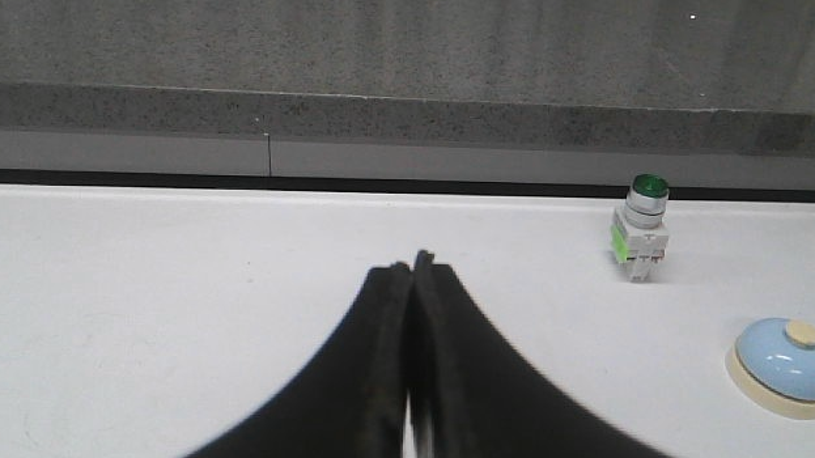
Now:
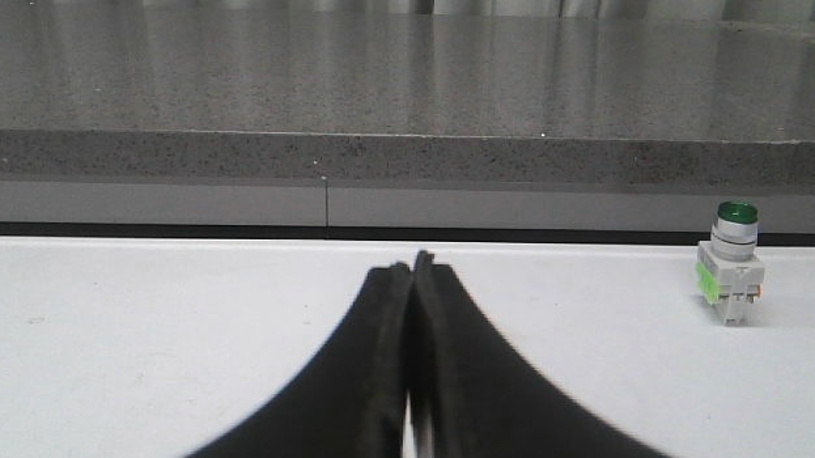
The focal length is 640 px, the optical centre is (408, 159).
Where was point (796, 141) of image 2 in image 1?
[713, 109]
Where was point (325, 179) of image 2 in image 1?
[266, 136]
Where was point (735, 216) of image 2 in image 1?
[648, 190]
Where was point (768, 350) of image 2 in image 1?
[664, 307]
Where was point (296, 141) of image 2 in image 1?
[237, 99]
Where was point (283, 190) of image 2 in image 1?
[225, 143]
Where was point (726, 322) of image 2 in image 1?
[632, 279]
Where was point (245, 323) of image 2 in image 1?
[190, 282]
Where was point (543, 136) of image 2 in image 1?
[481, 99]
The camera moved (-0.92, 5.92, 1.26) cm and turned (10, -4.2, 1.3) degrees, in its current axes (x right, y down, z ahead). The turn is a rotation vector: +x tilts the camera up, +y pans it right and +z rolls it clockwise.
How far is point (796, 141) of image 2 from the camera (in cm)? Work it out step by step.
Match in image 1: (713, 109)
Lens distortion: small
With the camera's turn undone = (713, 109) rotated by (-10, 4.2, -1.3) degrees = (773, 214)
Parallax in y = 214 - 141 = 73 px
Pixels from centre = 214 - 159 = 55 px
Depth = (focal length * move down - pixels from centre * move ahead) / parallax = (640 * 5.92 - 55 * 1.26) / 73 = (3788.8 - 69.3) / 73 = 3719.5 / 73 = 51.0 cm
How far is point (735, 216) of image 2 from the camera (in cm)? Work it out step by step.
Match in image 1: (648, 190)
Lens distortion: small
With the camera's turn undone = (648, 190) rotated by (-10, 4.2, -1.3) degrees = (712, 301)
Parallax in y = 301 - 216 = 85 px
Pixels from centre = 301 - 159 = 142 px
Depth = (focal length * move down - pixels from centre * move ahead) / parallax = (640 * 5.92 - 142 * 1.26) / 85 = (3788.8 - 178.92) / 85 = 3609.88 / 85 = 42.5 cm
